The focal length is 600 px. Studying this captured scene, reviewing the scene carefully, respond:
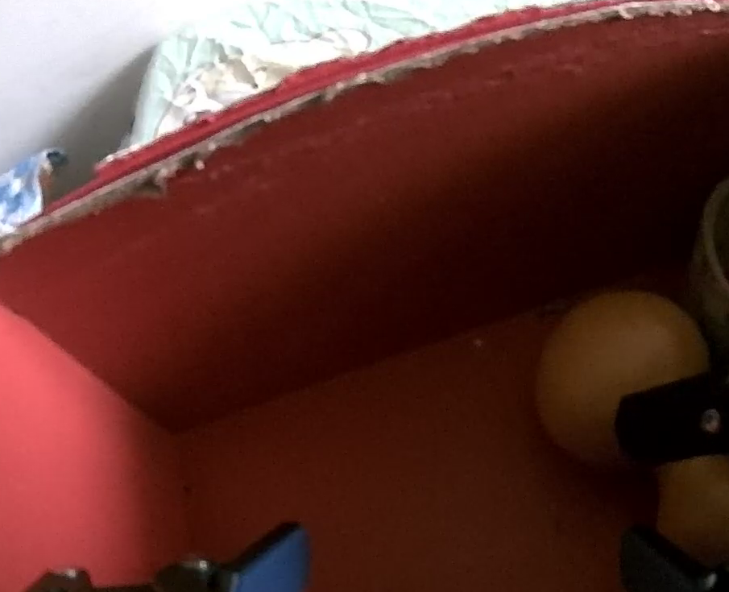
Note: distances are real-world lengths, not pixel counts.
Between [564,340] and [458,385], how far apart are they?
0.193ft

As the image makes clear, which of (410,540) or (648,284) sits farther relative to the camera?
(648,284)

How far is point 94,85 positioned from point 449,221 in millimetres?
461

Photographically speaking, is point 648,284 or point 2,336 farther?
point 648,284

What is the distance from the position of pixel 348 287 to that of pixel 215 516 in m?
0.10

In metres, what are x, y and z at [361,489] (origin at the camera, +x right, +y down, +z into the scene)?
(-0.002, 0.070, 0.211)

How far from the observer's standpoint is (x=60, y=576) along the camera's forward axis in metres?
0.09

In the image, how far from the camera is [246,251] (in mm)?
172

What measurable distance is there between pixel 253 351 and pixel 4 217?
329 millimetres

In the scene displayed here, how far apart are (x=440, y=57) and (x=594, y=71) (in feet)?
0.15

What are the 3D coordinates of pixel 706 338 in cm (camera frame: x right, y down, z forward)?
(11.0, 1.1, 17.2)

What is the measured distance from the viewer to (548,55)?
14.0cm

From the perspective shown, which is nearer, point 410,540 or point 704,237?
point 704,237

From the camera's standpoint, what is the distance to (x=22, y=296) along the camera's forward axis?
0.16 m

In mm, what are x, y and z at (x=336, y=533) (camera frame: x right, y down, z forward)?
(-12, 84, 204)

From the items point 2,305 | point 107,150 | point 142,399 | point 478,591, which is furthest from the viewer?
point 107,150

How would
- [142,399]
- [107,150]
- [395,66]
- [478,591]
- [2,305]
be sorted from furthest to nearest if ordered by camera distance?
1. [107,150]
2. [142,399]
3. [478,591]
4. [2,305]
5. [395,66]

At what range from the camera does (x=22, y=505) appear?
0.13m

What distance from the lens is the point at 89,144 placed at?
54.6 cm

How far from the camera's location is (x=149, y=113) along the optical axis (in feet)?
1.33

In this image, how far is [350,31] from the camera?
1.306 feet

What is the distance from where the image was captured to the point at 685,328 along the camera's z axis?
0.16 metres

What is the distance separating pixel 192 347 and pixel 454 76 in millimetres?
123
